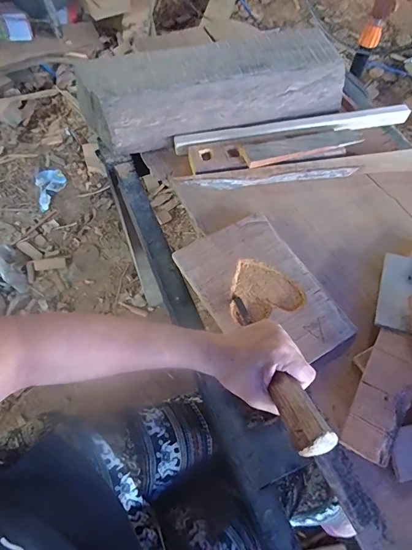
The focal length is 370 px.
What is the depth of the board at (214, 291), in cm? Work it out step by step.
Edges: (209, 234), (313, 362)
True size ≈ 22.3 cm
Size in the image = sqrt((313 - 209)^2 + (362 - 234)^2) = 165 px
Depth = focal length * true size / size in the image = 370 * 22.3 / 165 = 50.0 cm
